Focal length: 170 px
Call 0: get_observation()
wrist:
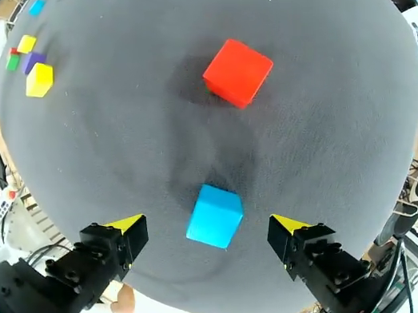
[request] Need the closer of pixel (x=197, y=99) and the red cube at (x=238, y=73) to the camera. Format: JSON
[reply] {"answer": "red cube at (x=238, y=73)"}
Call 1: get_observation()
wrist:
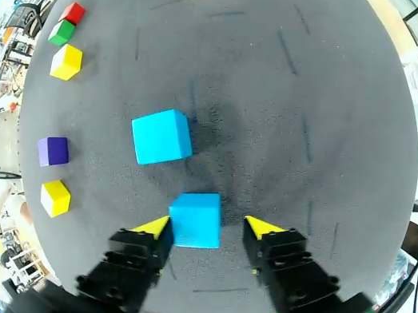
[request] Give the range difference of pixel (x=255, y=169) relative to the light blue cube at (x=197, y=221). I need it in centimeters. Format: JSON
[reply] {"answer_cm": 2.7}
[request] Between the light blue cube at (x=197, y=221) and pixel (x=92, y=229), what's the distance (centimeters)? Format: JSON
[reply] {"answer_cm": 14.7}
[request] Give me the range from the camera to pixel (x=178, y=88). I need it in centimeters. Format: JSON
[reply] {"answer_cm": 12.2}
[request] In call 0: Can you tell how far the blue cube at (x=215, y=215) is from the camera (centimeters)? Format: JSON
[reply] {"answer_cm": 9.5}
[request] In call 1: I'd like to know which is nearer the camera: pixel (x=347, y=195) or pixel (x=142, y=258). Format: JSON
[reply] {"answer": "pixel (x=142, y=258)"}
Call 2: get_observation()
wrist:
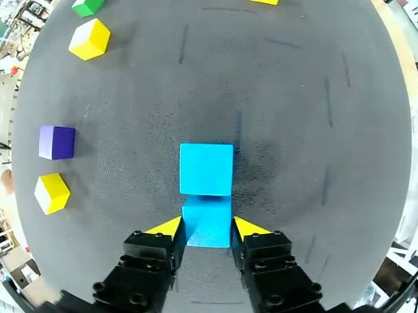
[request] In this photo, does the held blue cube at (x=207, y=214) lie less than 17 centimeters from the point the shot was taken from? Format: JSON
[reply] {"answer": true}
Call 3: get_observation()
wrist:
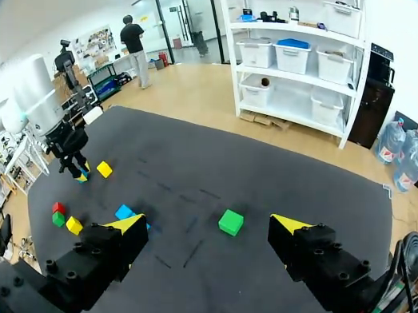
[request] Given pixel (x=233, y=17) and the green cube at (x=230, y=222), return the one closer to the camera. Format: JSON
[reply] {"answer": "green cube at (x=230, y=222)"}
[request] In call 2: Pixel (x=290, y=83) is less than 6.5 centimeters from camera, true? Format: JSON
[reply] {"answer": false}
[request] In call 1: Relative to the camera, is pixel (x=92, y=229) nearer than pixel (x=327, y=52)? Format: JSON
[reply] {"answer": false}
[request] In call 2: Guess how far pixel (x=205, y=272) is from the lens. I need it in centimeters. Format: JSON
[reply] {"answer_cm": 12.8}
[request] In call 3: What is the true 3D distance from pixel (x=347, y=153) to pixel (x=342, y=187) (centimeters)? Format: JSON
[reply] {"answer_cm": 124.7}
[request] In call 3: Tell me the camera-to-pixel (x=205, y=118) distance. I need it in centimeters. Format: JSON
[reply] {"answer_cm": 180.0}
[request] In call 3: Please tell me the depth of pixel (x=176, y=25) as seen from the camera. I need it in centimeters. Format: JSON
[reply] {"answer_cm": 289.7}
